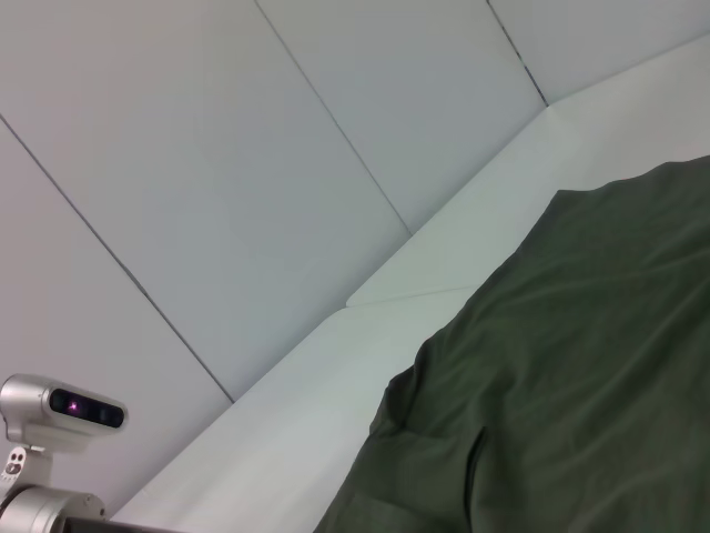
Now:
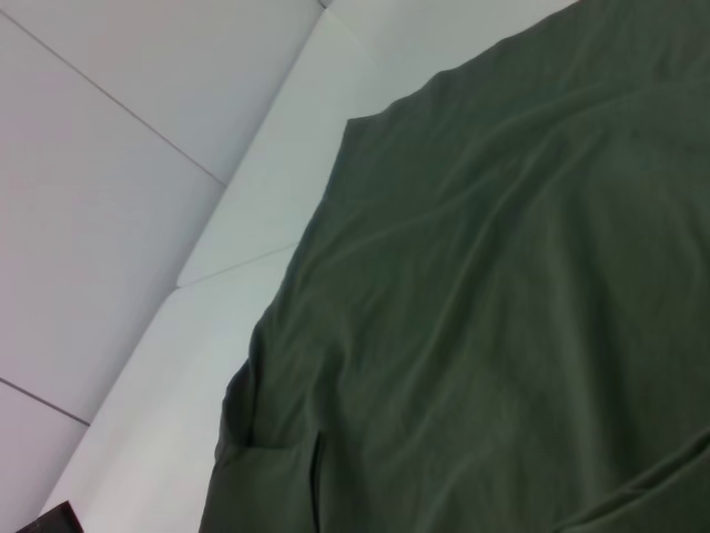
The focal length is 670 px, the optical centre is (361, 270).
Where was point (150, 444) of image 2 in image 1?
[295, 422]
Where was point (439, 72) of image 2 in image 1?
[667, 163]
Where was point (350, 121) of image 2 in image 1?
[560, 192]
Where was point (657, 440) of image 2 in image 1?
out of view
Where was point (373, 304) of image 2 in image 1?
[557, 339]
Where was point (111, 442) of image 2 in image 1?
[255, 416]
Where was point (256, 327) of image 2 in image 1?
[425, 343]
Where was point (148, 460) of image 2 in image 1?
[290, 434]
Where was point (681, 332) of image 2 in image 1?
out of view
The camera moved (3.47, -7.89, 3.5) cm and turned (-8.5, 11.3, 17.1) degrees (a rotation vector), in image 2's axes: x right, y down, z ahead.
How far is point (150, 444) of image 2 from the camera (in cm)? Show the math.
Same point in image 1: (295, 422)
Lens distortion: small
Without the rotation = (295, 422) rotated by (8.5, -11.3, -17.1) degrees = (196, 357)
Parallax in y = 357 - 444 = -87 px
Pixels from centre = 357 - 270 = 87 px
Depth = (focal length * move down - pixels from centre * move ahead) / parallax = (670 * (-7.89) - 87 * 3.5) / (-87) = (-5286.3 - 304.5) / (-87) = -5590.8 / (-87) = 64.3 cm
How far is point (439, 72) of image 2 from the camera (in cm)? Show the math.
Same point in image 1: (667, 163)
Lens distortion: small
Without the rotation = (667, 163) rotated by (8.5, -11.3, -17.1) degrees = (472, 3)
Parallax in y = 3 - 72 = -69 px
Pixels from centre = 3 - 270 = -267 px
Depth = (focal length * move down - pixels from centre * move ahead) / parallax = (670 * (-7.89) - (-267) * 3.5) / (-69) = (-5286.3 - (-934.5)) / (-69) = -4351.8 / (-69) = 63.1 cm
